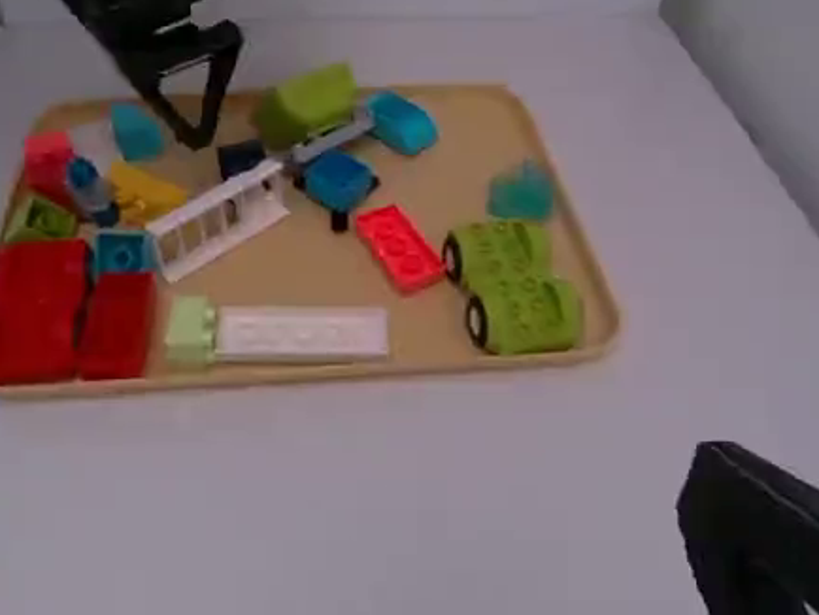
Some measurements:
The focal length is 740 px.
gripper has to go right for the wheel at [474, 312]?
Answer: Yes.
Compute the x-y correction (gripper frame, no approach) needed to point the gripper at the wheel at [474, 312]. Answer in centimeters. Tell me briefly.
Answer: Shift 8.2 cm right and 16.3 cm down.
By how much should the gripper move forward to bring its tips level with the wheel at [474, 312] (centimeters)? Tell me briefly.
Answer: That'd be 29.0 cm.
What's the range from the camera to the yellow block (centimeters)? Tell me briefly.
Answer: Its depth is about 46.9 cm.
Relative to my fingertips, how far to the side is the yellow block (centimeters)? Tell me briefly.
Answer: 11.7 cm left to line up with the yellow block.
